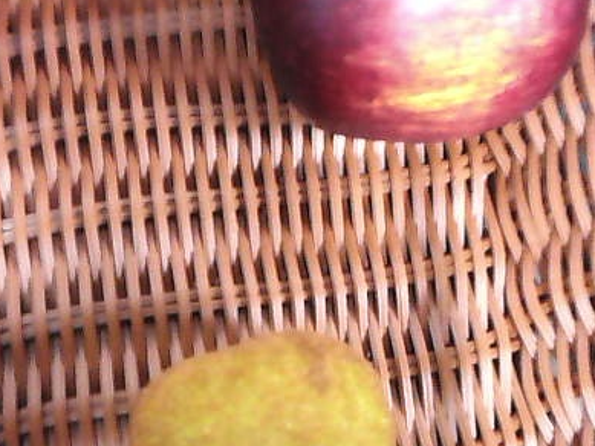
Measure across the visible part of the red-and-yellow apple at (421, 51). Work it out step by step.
True span ≈ 6.1 cm
Edge pixels: (263, 51), (577, 51)
Span in pixels = 577 − 263 = 314 px
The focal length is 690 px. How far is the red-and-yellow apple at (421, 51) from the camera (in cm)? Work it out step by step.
Depth = focal length × true span ÷ span in pixels = 690 × 6.1 ÷ 314 = 13.4 cm
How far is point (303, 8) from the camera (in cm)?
13.0
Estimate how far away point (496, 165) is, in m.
0.175
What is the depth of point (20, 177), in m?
0.159
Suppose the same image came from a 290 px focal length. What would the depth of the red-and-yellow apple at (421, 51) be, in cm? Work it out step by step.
Depth = focal length × true span ÷ span in pixels = 290 × 6.1 ÷ 314 = 5.6 cm
